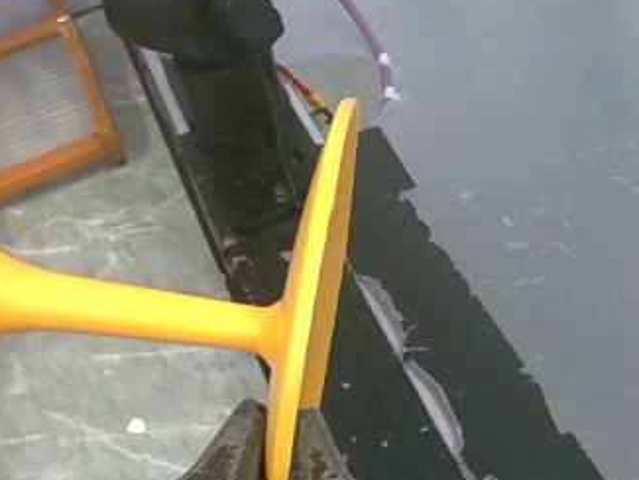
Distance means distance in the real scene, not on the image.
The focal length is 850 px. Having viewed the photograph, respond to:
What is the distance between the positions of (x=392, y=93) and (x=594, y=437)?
286mm

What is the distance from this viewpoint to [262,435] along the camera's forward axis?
5.04 inches

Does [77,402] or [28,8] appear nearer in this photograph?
[77,402]

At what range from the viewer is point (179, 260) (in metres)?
0.519

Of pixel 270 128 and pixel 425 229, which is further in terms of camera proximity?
pixel 270 128

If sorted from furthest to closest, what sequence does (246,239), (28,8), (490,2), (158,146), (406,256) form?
(28,8), (490,2), (158,146), (246,239), (406,256)

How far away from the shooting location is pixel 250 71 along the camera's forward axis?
0.520 metres

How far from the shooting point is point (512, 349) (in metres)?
0.429

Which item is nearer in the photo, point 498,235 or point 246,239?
point 498,235

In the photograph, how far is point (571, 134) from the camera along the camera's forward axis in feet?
1.742

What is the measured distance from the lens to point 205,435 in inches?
16.91

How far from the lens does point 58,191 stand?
58.5 centimetres

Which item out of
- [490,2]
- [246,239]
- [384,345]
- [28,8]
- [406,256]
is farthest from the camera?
[28,8]

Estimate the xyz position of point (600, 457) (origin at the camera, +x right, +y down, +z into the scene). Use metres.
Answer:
(0.129, 0.100, 0.380)

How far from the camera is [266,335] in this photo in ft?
0.432

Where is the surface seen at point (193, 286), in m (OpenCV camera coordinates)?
(-0.074, 0.028, 0.503)

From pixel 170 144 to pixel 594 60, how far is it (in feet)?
0.958

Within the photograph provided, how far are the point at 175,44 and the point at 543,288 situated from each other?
24.4 cm

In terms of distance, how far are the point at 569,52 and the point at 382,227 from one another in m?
0.198

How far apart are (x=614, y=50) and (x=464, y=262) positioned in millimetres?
210

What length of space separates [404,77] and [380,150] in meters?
0.075

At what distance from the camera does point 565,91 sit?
560 millimetres

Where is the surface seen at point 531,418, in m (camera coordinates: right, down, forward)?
(0.102, 0.085, 0.399)
